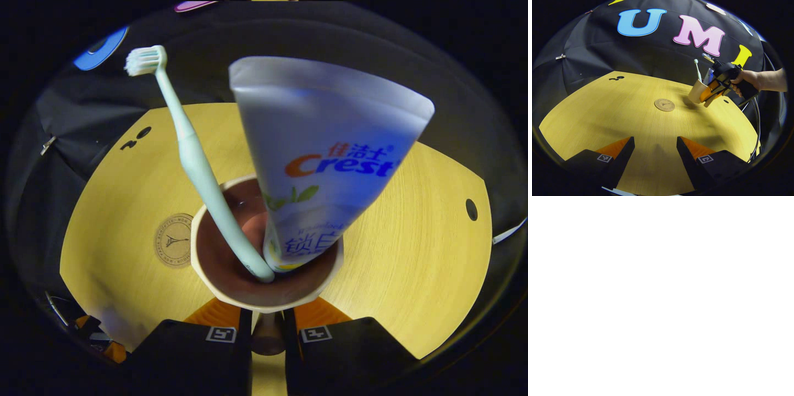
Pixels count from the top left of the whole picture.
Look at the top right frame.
Depth of the spot at x=678, y=61 from the viewer?
Answer: About 548 millimetres
Q: distance between the yellow wooden table at x=613, y=117 and the round cork coaster at x=664, y=104?
Answer: About 215 millimetres
Is the separation between the spot at x=600, y=114 and the camera under 510 millimetres?
Answer: Yep
Now find how far the spot at x=706, y=136 is from the beige cup at x=696, y=91.
Answer: About 208 millimetres
Depth to the yellow wooden table at x=613, y=117, please.
Answer: About 243 millimetres
I'd like the distance from the camera to the spot at x=706, y=136.
Answer: About 254 millimetres
